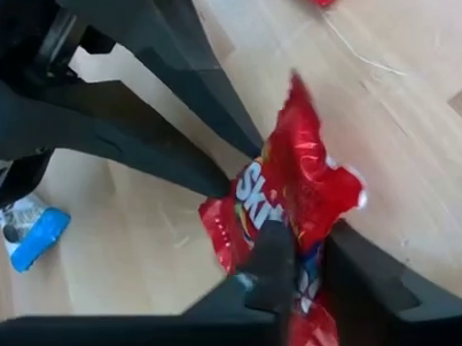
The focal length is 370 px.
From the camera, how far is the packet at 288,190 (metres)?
0.108 m
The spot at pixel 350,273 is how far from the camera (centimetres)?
7.7 cm
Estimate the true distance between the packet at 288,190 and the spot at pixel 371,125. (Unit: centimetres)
3.7 cm
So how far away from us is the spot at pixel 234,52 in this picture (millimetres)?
164 mm
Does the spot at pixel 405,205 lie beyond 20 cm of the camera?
no
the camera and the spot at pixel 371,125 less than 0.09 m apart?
no
